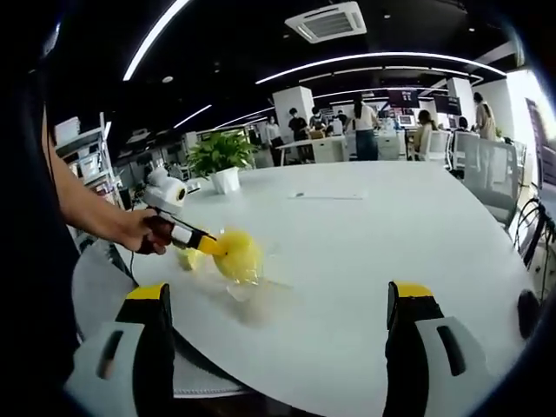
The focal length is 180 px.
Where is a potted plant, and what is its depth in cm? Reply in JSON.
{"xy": [219, 155], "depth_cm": 84.0}
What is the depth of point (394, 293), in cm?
7.9
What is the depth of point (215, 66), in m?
2.562
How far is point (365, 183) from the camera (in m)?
0.688
